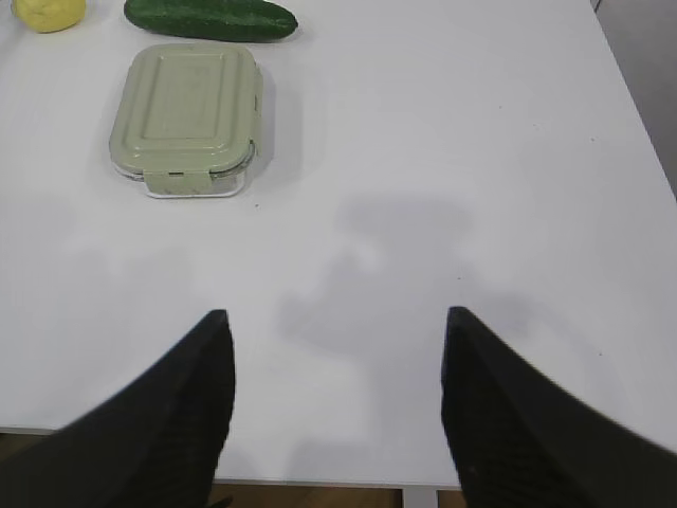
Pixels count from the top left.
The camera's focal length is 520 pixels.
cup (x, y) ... Not in frame
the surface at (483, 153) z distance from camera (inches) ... 18
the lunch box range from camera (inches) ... 16
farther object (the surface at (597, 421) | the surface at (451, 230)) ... surface at (451, 230)
